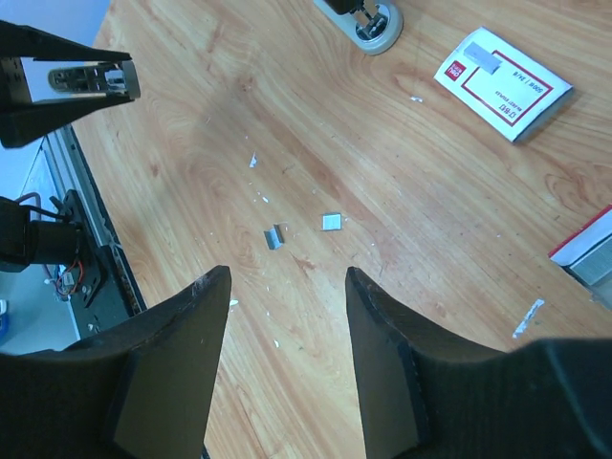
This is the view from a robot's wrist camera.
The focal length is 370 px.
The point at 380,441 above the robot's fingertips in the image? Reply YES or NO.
NO.
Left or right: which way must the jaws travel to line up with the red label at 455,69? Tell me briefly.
Right, as far as I can tell.
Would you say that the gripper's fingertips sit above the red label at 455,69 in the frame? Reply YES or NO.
NO.
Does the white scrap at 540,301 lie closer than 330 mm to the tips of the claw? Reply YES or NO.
YES
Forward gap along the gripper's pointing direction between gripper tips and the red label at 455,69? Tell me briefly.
143 mm more.
